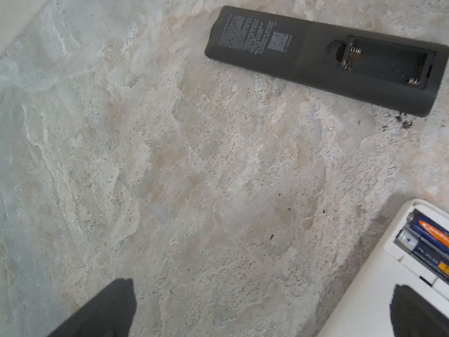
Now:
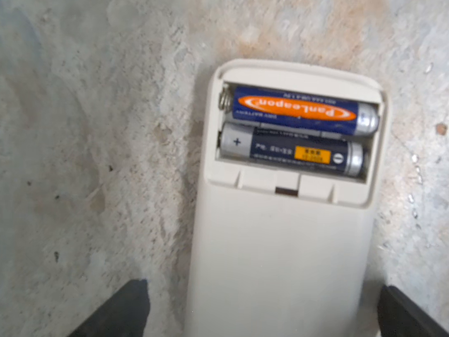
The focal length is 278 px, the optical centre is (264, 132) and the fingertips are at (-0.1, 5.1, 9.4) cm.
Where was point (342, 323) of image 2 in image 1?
out of view
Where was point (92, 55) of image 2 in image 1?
[343, 156]
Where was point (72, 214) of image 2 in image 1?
[292, 221]
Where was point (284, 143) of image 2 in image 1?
[435, 256]
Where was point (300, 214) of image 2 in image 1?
[430, 298]
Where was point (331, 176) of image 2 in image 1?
out of view
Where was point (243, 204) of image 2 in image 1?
[399, 272]
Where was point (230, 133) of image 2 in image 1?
[406, 234]
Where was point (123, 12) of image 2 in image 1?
[369, 146]
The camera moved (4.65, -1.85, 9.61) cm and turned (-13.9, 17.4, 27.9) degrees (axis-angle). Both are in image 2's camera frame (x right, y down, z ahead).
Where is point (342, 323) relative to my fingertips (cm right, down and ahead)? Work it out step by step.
Same point in image 1: out of view, so can't triangulate
Estimated depth ≈ 8.4 cm
Right of the camera ≈ 2.4 cm
Down from the camera ≈ 5.4 cm
From the fingertips = (right, down, depth) − fingertips = (2.4, 5.4, 8.4) − (-0.1, 5.1, 9.4) = (2.5, 0.3, -1.0) cm
Is that point where the fingertips would close? maybe
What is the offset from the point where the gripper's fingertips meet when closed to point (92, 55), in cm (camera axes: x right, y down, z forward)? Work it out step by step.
Same point in image 1: (343, 156)
Lens distortion: small
With the camera's turn undone = (343, 156) rotated by (13.9, -17.4, -27.9) degrees = (246, 71)
Parallax in x = 246 − 92 = 154 px
Pixels from centre = 246 − 264 = -18 px
Depth = (focal length × move right − pixels from centre × move ahead) / parallax = (278 × 4.65 − (-18) × 9.61) / 154 = (1292.7 − (-172.98)) / 154 = 1465.68 / 154 = 9.5 cm
Right of the camera = (x − centre x) × depth / focal length = (92 − 264) × 9.5 / 278 = -5.9 cm
Down from the camera = (y − centre y) × depth / focal length = (55 − 132) × 9.5 / 278 = -2.6 cm
From the fingertips = (right, down, depth) − fingertips = (-5.9, -2.6, 9.5) − (-0.1, 5.1, 9.4) = (-5.8, -7.7, 0.1) cm
Is that point where the fingertips would close? no
